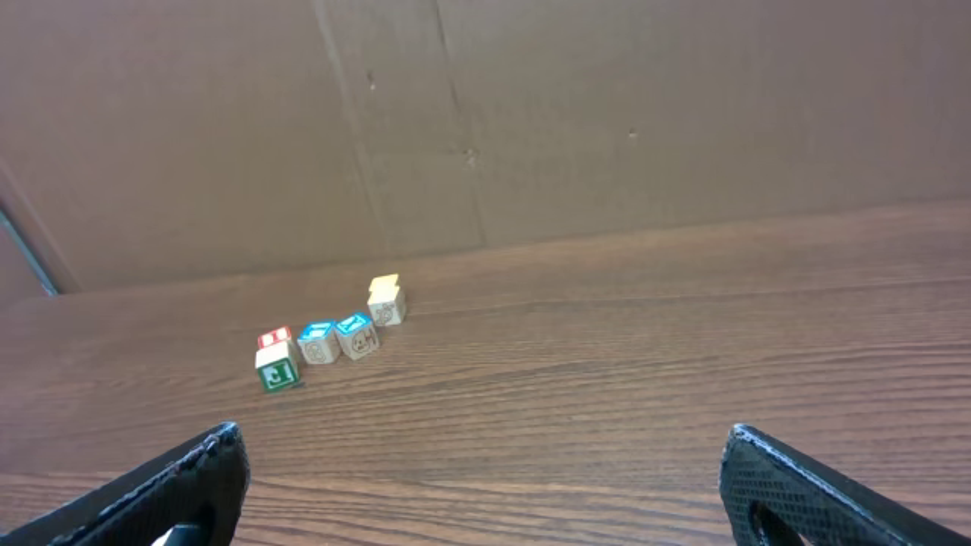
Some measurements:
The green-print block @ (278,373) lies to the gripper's left.
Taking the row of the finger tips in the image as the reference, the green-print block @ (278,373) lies above it.
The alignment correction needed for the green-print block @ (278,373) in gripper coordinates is 0.189 m left and 0.202 m down.
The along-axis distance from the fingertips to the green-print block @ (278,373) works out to 0.298 m.
